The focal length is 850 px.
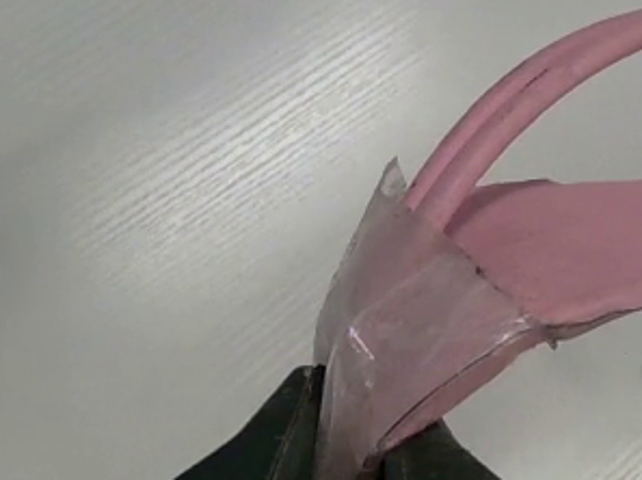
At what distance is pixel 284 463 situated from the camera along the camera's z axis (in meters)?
0.099

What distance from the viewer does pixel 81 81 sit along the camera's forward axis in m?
0.393

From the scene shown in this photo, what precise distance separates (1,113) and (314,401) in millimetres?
303

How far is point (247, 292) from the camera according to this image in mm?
379

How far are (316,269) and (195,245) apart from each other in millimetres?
55

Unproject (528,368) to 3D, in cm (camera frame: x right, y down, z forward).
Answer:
(9.8, 6.1, 39.1)

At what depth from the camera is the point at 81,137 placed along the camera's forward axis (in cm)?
38.6

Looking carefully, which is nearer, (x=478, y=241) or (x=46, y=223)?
(x=478, y=241)

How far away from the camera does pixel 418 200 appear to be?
13.7 cm

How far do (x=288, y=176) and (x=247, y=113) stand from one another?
0.115 ft

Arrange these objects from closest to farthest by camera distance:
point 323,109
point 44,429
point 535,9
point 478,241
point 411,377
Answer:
point 411,377, point 478,241, point 44,429, point 323,109, point 535,9

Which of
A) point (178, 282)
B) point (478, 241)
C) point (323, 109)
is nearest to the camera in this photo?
point (478, 241)

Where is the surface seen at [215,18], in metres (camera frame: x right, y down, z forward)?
(-0.049, -0.104, 0.411)

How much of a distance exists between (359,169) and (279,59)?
65 millimetres

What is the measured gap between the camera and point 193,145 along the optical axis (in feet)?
1.290

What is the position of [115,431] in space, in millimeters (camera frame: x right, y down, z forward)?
(-85, 80, 356)

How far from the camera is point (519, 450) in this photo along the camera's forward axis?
381 millimetres

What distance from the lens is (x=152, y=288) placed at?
1.226 ft

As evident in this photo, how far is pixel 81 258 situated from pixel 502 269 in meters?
0.278

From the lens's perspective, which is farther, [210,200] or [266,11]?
[266,11]

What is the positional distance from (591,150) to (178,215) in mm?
208

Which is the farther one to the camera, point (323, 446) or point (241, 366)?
point (241, 366)

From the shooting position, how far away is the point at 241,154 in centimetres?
39.6
